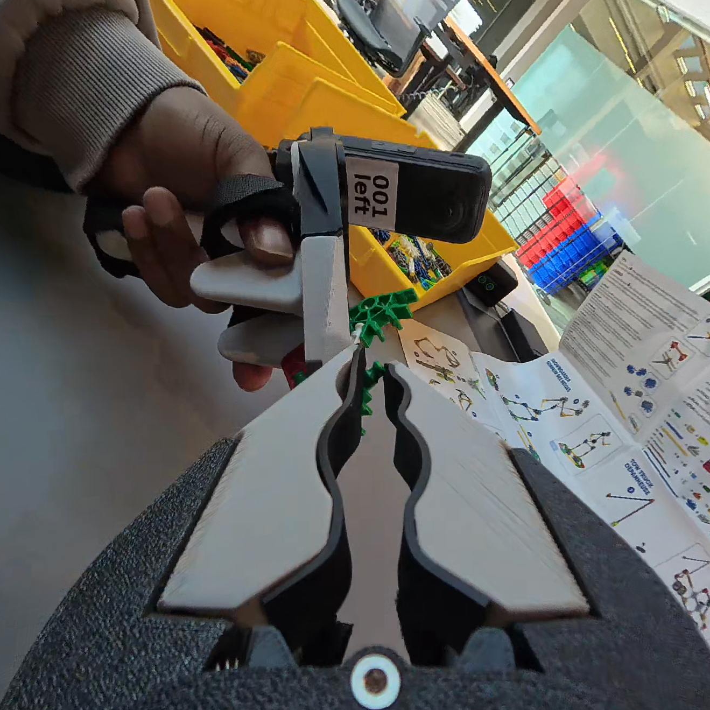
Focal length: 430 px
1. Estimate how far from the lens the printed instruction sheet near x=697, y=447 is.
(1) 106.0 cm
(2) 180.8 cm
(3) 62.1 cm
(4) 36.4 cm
(4) 36.4 cm
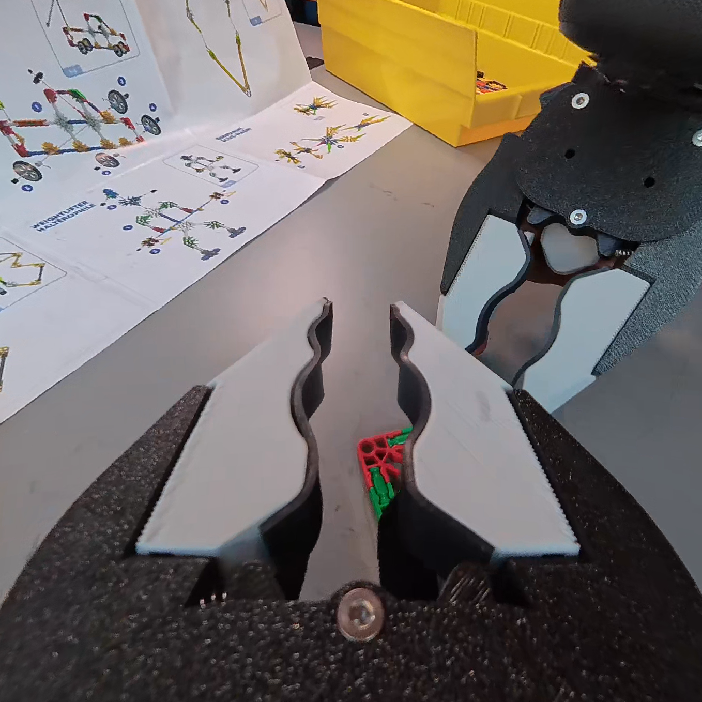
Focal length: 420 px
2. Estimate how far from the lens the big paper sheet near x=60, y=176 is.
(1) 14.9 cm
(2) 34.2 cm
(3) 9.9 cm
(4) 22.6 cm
(2) 34.2 cm
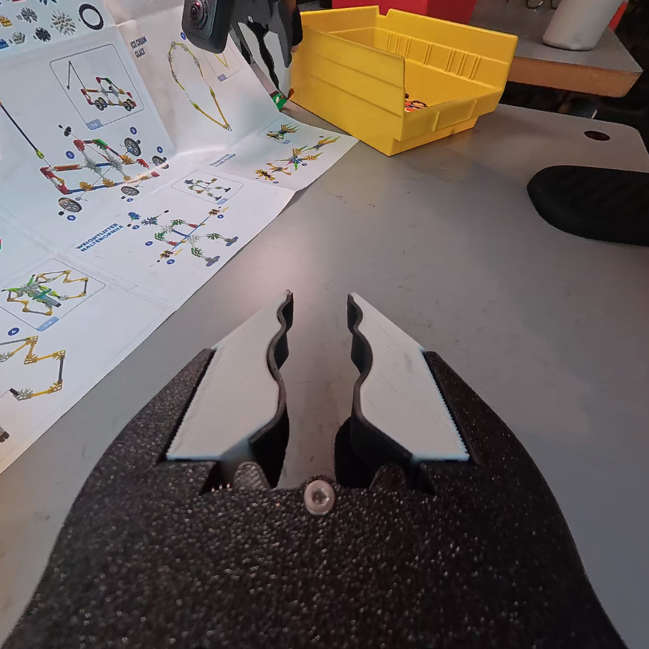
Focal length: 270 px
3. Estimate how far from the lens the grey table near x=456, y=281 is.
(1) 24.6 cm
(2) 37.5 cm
(1) 24.6 cm
